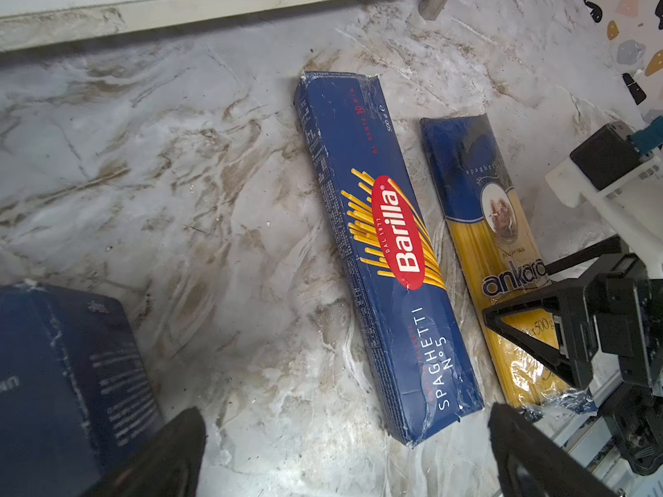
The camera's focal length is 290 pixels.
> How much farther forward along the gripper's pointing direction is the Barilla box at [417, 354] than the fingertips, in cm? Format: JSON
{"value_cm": 8.8}
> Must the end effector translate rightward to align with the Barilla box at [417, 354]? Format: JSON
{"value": true}
